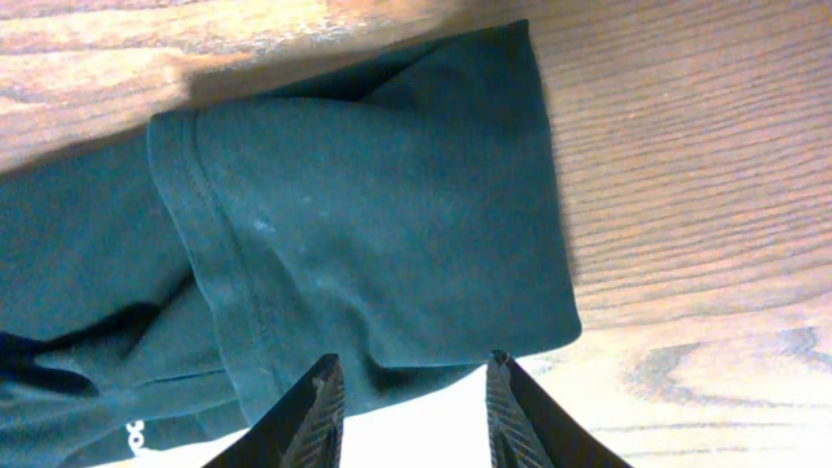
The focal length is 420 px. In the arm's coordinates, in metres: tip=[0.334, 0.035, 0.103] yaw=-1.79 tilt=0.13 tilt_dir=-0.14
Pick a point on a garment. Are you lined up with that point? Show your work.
Garment: pixel (319, 219)
Going straight down, the gripper lands at: (415, 246)
Gap right in the image ≈ -0.042 m
Gap up in the image ≈ 0.013 m
Image right, in the arm's axes = (cos(yaw), sin(yaw)) = (cos(-1.79), sin(-1.79)) = (-0.217, -0.976)
Image up, in the arm's axes = (-sin(yaw), cos(yaw)) = (0.976, -0.217)
Move = gap right × image right + gap up × image up = -0.042 × (-0.217, -0.976) + 0.013 × (0.976, -0.217) = (0.022, 0.038) m
New position = tip + move = (0.334, 0.035) + (0.022, 0.038) = (0.356, 0.073) m
Distance to move = √(0.022² + 0.038²) = 0.044 m
Lined up (within 0.02 m)? 0.044 ≥ 0.02, so no
